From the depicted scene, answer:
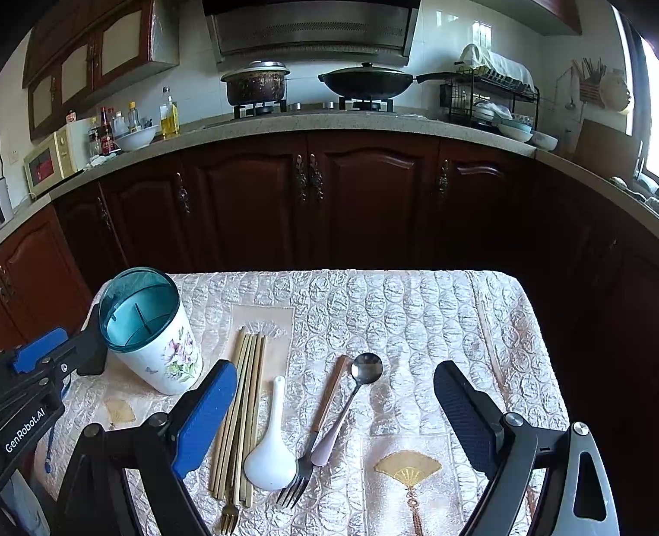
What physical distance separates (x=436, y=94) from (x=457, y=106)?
12.4 centimetres

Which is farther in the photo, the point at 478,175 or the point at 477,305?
the point at 478,175

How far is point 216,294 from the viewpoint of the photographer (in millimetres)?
397

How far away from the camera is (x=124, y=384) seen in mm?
284

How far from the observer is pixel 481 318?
352 millimetres

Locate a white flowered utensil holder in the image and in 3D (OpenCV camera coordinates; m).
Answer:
(165, 352), at (-0.184, 0.090, 0.245)

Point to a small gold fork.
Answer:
(229, 515)

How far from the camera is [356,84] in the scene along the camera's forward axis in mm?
767

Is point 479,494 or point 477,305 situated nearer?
point 479,494

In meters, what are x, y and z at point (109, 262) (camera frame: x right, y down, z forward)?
(-0.967, -0.051, 0.878)

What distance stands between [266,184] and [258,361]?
1.941 ft

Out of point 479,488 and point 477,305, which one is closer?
point 479,488

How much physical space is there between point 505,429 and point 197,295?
1.421 feet

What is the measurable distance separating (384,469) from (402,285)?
26.0 cm

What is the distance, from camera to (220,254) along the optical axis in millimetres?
901

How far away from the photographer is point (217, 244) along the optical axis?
880 mm

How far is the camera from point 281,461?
0.712ft

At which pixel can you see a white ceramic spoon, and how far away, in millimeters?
(270, 452), 225 millimeters

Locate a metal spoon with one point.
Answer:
[363,374]

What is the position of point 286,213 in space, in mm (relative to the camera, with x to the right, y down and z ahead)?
(-136, -173, 830)

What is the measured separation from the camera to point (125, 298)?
0.282 metres
